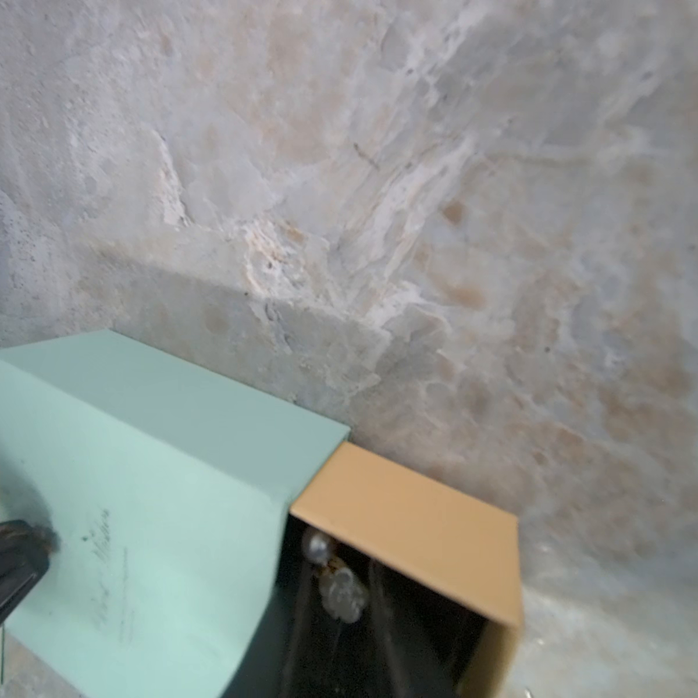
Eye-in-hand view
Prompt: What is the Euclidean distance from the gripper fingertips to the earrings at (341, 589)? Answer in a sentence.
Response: The distance separating the earrings at (341, 589) from the fingertips is 7 mm.

